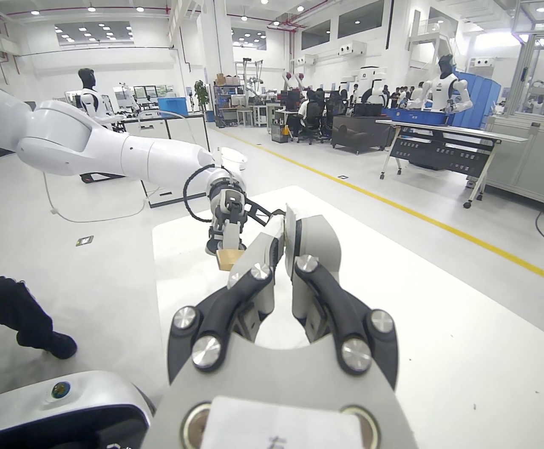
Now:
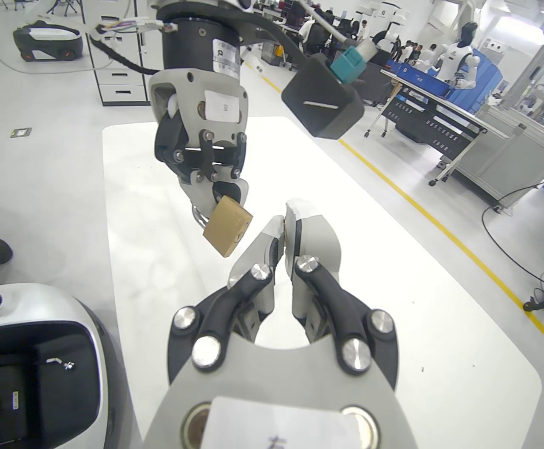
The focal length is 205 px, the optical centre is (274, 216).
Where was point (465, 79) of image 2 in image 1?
[460, 102]
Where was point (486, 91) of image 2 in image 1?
[490, 103]
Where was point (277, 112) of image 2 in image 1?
[293, 179]
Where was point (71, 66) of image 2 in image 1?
[123, 181]
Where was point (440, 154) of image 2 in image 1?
[464, 175]
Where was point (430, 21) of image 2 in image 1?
[412, 65]
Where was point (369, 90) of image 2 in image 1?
[372, 138]
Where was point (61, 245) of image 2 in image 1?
[119, 333]
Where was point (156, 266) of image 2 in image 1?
hidden
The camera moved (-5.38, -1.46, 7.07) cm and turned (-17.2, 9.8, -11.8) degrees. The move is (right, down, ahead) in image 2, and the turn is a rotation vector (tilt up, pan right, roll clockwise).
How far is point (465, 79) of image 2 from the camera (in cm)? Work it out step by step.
Same point in image 1: (460, 102)
Lens distortion: too large to triangulate
Estimated depth ≈ 234.0 cm
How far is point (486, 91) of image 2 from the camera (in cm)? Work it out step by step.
Same point in image 1: (490, 103)
Lens distortion: too large to triangulate
Estimated depth ≈ 286.4 cm
